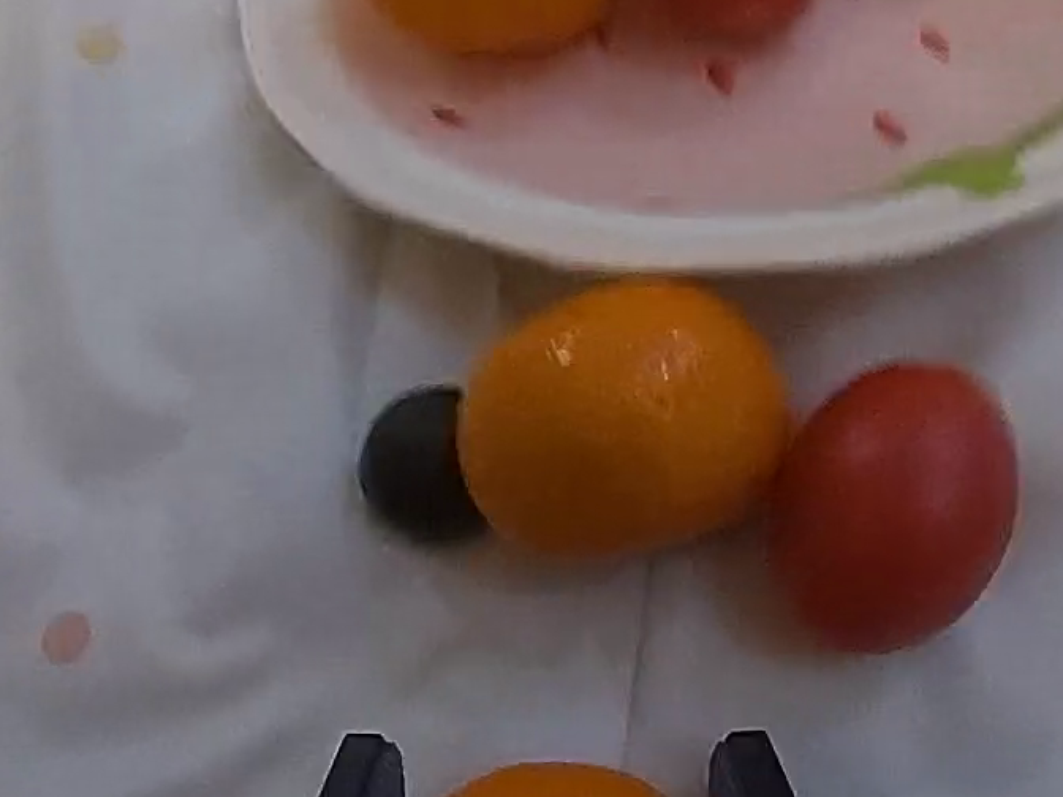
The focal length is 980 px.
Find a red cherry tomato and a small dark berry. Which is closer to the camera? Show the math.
Red cherry tomato: at (897, 486), depth ≈ 11.3 cm
Small dark berry: at (405, 465), depth ≈ 14.2 cm
Depths: 11.3 < 14.2
Answer: red cherry tomato
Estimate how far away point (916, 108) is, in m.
0.15
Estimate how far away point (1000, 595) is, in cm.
12.2
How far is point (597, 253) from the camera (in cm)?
13.0
